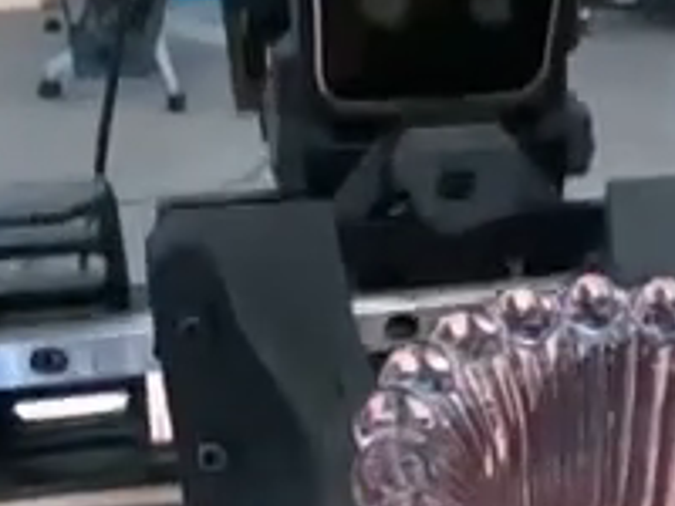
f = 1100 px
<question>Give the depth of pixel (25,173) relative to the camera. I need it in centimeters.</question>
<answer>Estimated at 289 cm.</answer>
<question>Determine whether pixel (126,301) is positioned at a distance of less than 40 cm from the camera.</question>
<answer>Yes.</answer>
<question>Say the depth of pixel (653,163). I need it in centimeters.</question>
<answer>Pixel (653,163) sits about 280 cm away.</answer>
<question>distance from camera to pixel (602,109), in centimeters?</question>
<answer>Pixel (602,109) sits about 309 cm away.</answer>
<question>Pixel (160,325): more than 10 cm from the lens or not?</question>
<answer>Yes.</answer>
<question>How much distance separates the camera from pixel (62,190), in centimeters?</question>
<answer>Around 20 cm.</answer>
